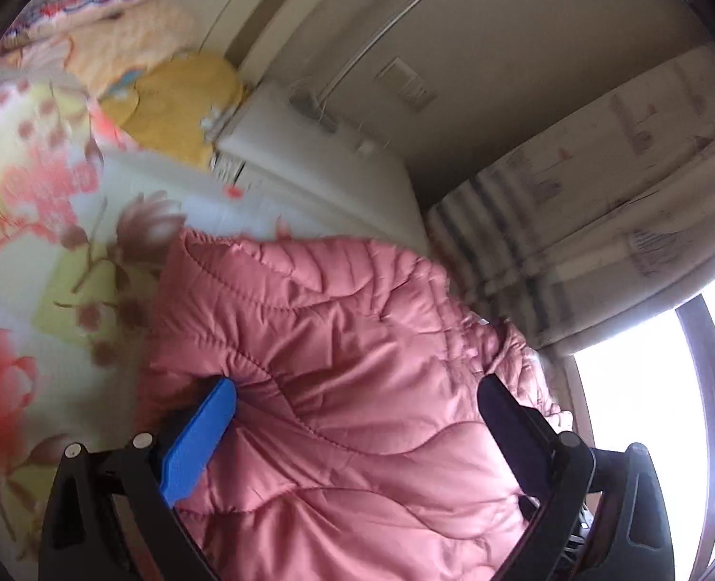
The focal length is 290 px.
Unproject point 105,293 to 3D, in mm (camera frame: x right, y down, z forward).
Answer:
(-118, 1, 100)

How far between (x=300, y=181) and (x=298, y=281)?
422mm

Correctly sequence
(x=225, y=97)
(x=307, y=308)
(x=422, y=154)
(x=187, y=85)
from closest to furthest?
(x=307, y=308) < (x=187, y=85) < (x=225, y=97) < (x=422, y=154)

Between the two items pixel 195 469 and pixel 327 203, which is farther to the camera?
pixel 327 203

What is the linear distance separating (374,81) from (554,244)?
0.634m

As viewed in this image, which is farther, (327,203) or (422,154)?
(422,154)

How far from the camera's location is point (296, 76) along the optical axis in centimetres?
62.2

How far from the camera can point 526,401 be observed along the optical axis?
0.972ft

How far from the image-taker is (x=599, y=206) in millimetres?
513

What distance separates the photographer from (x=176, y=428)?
0.225 feet

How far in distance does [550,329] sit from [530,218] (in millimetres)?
313

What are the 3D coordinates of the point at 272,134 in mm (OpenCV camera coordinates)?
(-169, -313, 514)

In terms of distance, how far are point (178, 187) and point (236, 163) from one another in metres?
0.367

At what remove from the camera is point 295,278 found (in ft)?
0.478

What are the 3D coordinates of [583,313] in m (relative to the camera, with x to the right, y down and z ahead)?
(0.461, 0.044, 0.470)

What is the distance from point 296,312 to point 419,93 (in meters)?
0.837

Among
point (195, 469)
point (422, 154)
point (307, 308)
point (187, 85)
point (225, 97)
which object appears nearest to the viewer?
point (195, 469)

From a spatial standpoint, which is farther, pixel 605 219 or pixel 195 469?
pixel 605 219

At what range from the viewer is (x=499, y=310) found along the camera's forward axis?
681mm

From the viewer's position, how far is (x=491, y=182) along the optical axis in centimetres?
68.4

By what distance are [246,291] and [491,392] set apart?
0.353ft

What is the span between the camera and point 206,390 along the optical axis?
9.6cm

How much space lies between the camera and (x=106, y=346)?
0.093m
